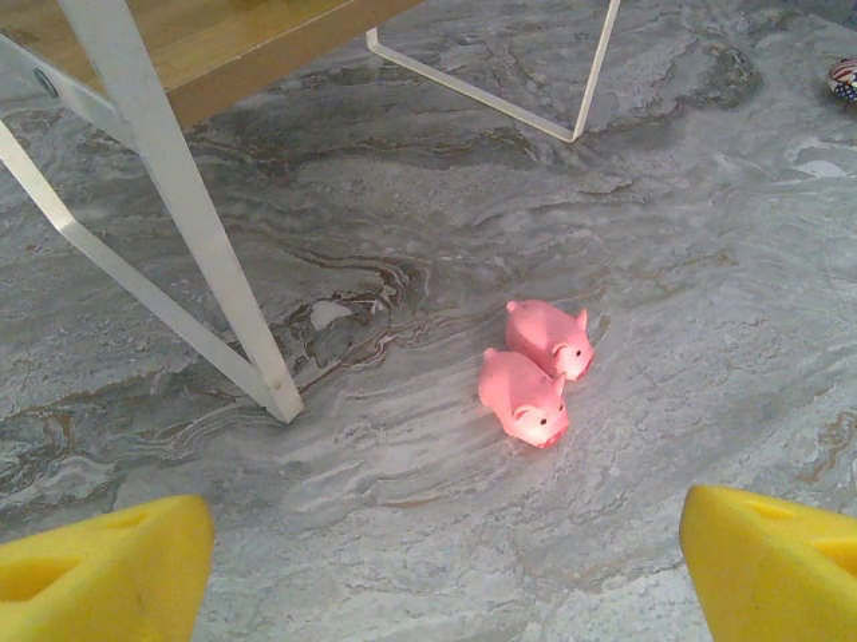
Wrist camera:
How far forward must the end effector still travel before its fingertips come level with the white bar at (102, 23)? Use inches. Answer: Something like 2.0 in.
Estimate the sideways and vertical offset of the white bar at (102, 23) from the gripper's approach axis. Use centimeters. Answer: Go 6.8 cm left and 8.1 cm up.
